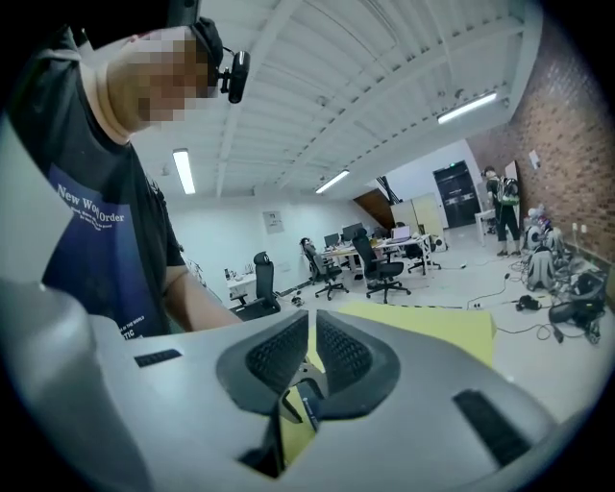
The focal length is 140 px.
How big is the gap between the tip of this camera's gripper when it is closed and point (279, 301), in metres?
3.389

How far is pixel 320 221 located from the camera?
4.698m

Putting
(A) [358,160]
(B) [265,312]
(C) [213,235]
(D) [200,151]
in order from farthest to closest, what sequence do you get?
(A) [358,160] → (C) [213,235] → (D) [200,151] → (B) [265,312]

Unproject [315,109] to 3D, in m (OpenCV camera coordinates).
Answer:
(0.111, -1.939, 1.660)

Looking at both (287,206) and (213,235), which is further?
(287,206)

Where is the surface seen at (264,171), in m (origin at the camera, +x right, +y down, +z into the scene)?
(-1.000, -1.657, 3.094)

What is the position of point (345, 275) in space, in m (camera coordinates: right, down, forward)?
(1.033, 0.891, 3.886)

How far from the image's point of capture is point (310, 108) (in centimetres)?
162.7

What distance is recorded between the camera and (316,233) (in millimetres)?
4523

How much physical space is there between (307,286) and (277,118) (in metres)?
3.711

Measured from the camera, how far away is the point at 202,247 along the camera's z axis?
2.801 meters

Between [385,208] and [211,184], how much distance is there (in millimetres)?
6443

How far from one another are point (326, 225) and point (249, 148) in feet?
10.721

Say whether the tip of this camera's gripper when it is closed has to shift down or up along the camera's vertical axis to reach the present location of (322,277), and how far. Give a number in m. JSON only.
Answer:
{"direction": "down", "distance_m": 0.592}

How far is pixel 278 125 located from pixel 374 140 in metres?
2.137

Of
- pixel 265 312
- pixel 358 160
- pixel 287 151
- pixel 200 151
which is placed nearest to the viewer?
pixel 265 312

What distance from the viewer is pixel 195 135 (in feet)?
4.778

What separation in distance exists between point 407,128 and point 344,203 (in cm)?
349.5

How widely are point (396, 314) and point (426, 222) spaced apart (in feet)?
19.189

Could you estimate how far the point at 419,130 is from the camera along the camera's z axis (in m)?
2.180

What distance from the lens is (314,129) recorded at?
2098 mm

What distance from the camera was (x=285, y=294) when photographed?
3.570m

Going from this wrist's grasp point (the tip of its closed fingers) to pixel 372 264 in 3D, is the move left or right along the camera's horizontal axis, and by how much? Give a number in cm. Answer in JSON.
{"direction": "right", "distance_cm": 100.5}

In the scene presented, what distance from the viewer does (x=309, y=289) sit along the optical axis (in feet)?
11.574

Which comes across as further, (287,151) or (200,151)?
(287,151)

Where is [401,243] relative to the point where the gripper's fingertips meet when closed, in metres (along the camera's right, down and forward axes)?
(1.453, -0.044, 1.925)

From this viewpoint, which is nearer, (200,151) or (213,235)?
(200,151)
